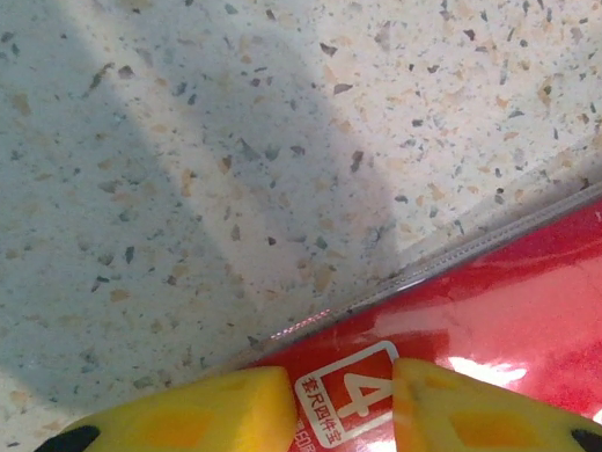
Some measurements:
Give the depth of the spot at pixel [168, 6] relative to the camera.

It's roughly 77 mm from the lens.

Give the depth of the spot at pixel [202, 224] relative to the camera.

It's roughly 85 mm from the lens.

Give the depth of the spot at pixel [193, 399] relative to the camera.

It's roughly 74 mm from the lens.

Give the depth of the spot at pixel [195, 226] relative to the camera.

It's roughly 84 mm from the lens.

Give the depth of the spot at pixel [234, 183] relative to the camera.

It's roughly 85 mm from the lens.

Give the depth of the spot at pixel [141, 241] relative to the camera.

It's roughly 83 mm from the lens.

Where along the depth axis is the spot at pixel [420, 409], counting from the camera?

It's 68 mm away.

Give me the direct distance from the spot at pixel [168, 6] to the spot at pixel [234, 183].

Estimated: 32 mm.

